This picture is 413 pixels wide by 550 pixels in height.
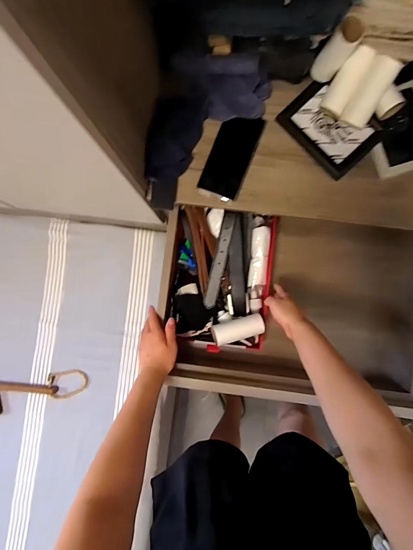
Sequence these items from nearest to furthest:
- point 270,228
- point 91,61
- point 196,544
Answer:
1. point 91,61
2. point 196,544
3. point 270,228

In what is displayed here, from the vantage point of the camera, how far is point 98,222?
926 millimetres

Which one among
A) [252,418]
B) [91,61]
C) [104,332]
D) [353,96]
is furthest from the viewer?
[252,418]

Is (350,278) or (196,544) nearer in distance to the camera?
(196,544)

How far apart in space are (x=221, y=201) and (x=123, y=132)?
20.3 centimetres

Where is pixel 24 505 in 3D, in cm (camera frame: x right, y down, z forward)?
(-47.8, 60.7, 85.3)

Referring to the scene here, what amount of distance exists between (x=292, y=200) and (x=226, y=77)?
0.782 ft

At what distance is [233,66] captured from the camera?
1.678 feet

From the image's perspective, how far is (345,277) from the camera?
0.739 m

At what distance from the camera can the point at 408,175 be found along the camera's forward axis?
0.559m

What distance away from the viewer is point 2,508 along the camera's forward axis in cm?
89.6

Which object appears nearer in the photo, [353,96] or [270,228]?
[353,96]

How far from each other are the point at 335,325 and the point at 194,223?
0.408 m

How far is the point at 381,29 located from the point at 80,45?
0.469 metres

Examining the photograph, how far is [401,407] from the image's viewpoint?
0.616 meters

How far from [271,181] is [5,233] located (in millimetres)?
738

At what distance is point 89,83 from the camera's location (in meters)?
0.349

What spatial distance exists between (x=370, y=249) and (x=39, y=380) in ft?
2.861

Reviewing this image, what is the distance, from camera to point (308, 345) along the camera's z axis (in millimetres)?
510

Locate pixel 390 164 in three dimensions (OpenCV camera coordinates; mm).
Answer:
(323, -194, 561)

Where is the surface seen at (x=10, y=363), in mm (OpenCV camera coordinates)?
(-561, 255, 935)

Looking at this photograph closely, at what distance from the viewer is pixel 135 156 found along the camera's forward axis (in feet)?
1.698

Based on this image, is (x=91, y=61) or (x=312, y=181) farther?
(x=312, y=181)
